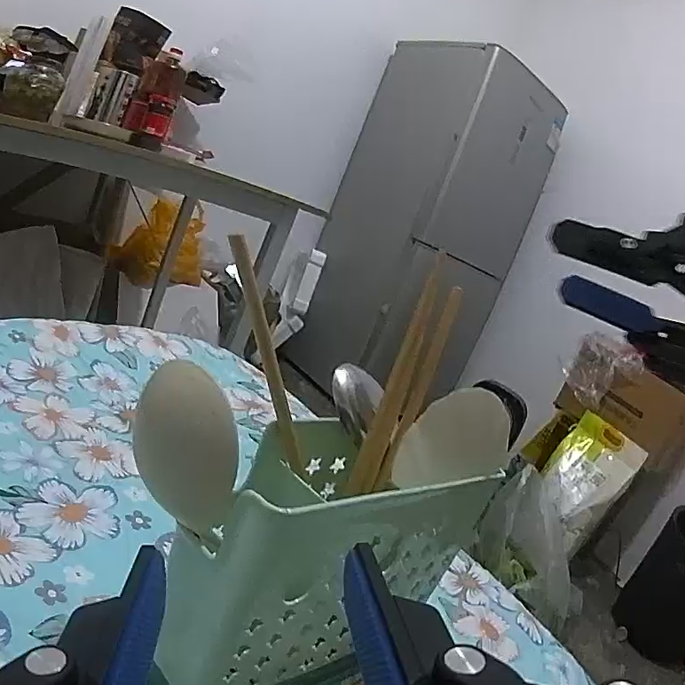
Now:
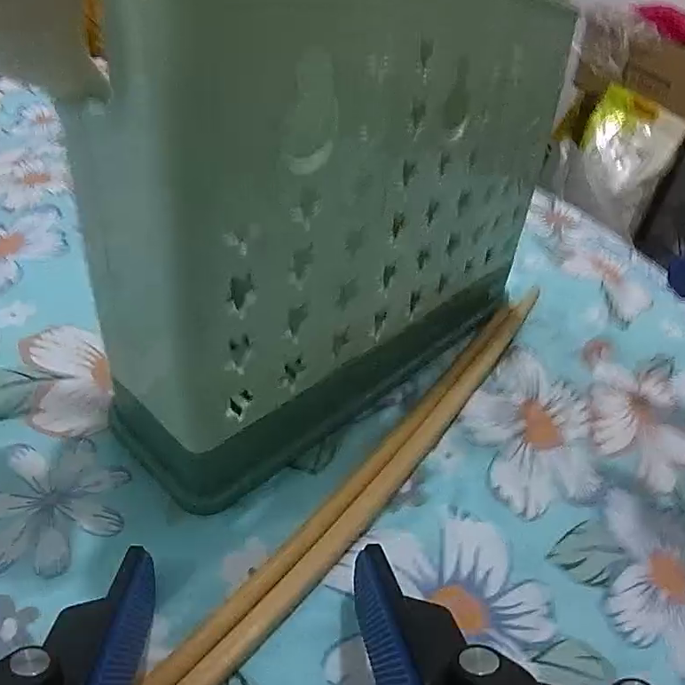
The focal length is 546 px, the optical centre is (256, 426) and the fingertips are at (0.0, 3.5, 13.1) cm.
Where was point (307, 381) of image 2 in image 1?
out of view
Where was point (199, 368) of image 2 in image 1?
[210, 678]
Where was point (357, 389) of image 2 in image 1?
out of view
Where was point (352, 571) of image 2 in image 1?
out of view
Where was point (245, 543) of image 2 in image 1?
out of view
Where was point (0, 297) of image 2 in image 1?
[68, 554]
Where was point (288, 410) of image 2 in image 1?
out of view
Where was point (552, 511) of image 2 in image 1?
out of view
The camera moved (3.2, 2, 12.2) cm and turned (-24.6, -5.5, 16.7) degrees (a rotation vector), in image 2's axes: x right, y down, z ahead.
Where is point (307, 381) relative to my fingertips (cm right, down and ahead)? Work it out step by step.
In image 1: out of view, so can't triangulate
Estimated depth ≈ 15.2 cm
Right of the camera = (x - centre x) × depth / focal length = (307 - 256) × 15.2 / 546 = 1.4 cm
Down from the camera = (y - centre y) × depth / focal length = (381 - 426) × 15.2 / 546 = -1.3 cm
Offset = (right, down, depth) - fingertips = (1.4, -1.3, 15.2) - (0.0, 3.5, 13.1) = (1.4, -4.8, 2.1) cm
Between the fingers? no
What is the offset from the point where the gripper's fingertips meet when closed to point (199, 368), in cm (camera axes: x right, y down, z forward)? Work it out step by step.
In image 1: (210, 678)
Lens distortion: significant, but it mostly cancels in the depth
Corrected for the turn = (210, 678) rotated by (24.6, 5.5, -16.7) degrees = (300, 426)
Disparity in x = 300 - 199 = 101 px
Pixels from centre = 300 - 256 = 44 px
Depth = (focal length × move right - pixels from centre × move ahead) / disparity = (546 × 3.2 - 44 × 12.2) / 101 = (1747.2 - 536.8) / 101 = 1210.4 / 101 = 12.0 cm
Right of the camera = (x - centre x) × depth / focal length = (199 - 256) × 12.0 / 546 = -1.3 cm
Down from the camera = (y - centre y) × depth / focal length = (368 - 426) × 12.0 / 546 = -1.3 cm
Offset = (right, down, depth) - fingertips = (-1.3, -1.3, 12.0) - (0.0, 3.5, 13.1) = (-1.3, -4.8, -1.1) cm
Between the fingers? no
